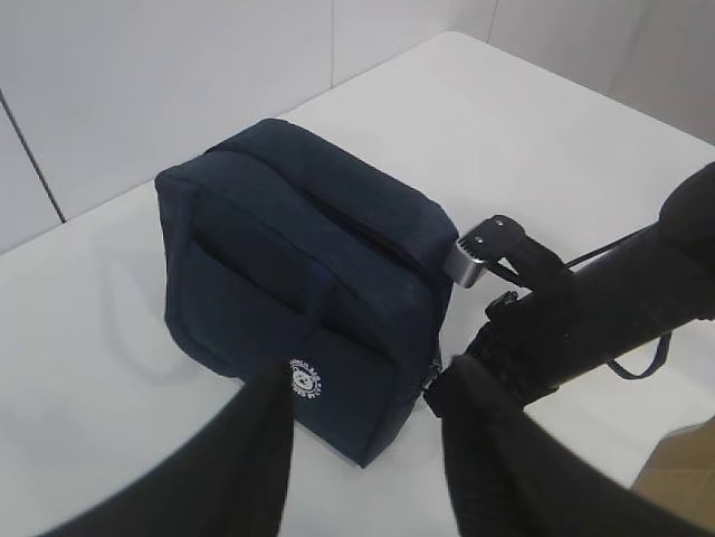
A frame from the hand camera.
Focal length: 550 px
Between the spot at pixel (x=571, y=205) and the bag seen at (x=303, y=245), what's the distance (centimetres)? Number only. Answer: 42.2
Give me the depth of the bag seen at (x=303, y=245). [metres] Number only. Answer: 0.328
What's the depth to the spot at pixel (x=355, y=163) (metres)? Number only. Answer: 0.378
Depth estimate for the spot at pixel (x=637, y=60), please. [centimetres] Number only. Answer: 125.8
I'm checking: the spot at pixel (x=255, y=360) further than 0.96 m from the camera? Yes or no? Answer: no
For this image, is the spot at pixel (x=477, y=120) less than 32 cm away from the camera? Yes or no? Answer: no
